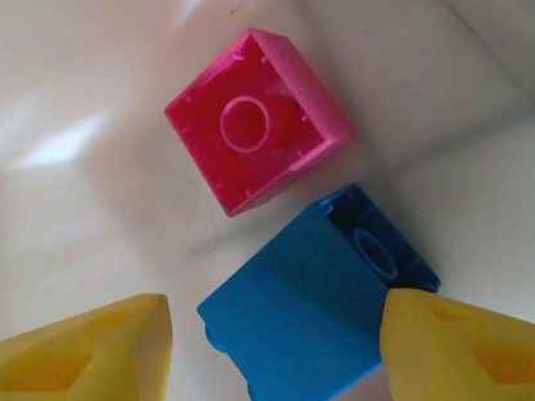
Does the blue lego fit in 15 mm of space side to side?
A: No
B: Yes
A
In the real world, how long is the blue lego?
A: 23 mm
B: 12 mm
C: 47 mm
C
